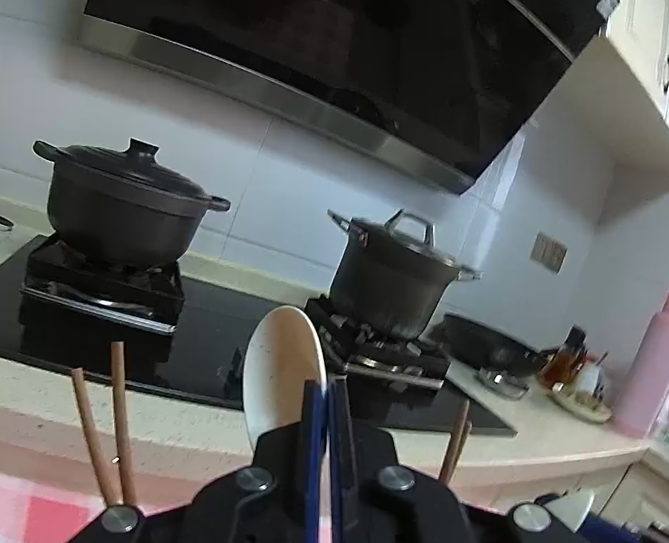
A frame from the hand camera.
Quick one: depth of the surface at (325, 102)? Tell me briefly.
Close to 78.8 cm.
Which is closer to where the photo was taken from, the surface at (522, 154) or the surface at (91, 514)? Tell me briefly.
The surface at (91, 514).
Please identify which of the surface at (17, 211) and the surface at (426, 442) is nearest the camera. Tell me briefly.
The surface at (426, 442) is closer.
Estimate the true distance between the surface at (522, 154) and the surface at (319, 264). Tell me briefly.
Best guess: 69.0 cm.
